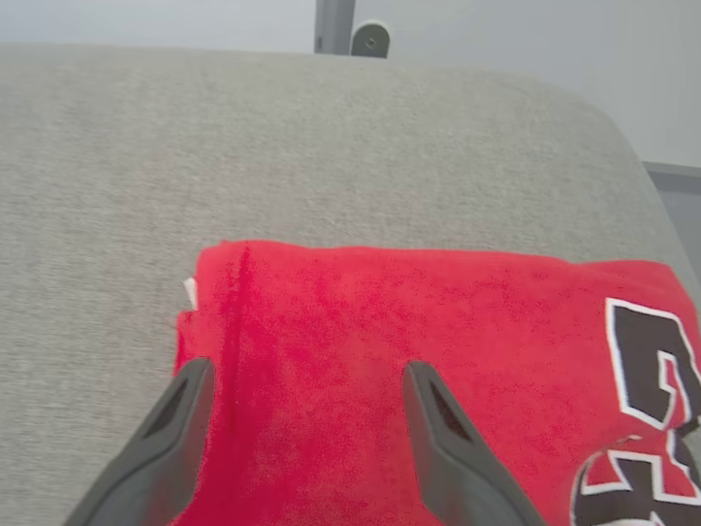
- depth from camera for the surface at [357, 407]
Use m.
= 0.149
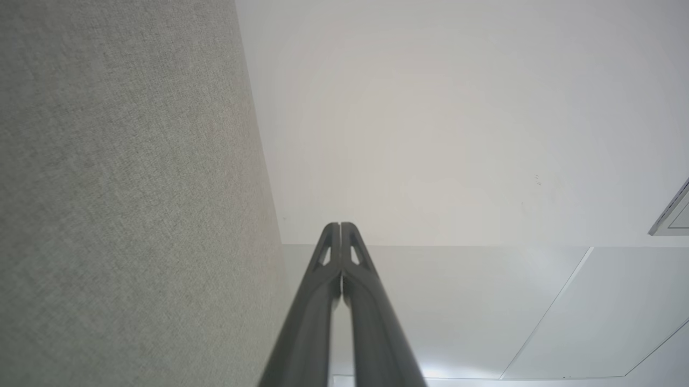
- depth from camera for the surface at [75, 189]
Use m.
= 0.120
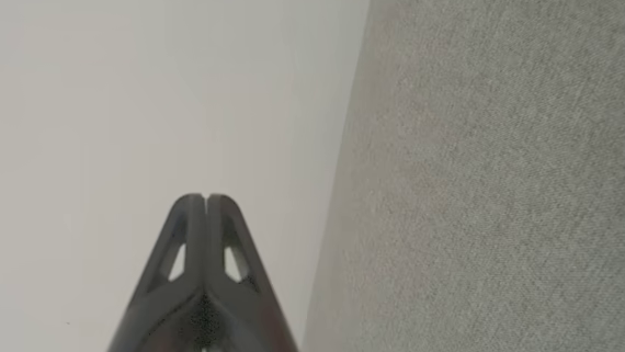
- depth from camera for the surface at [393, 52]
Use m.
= 0.331
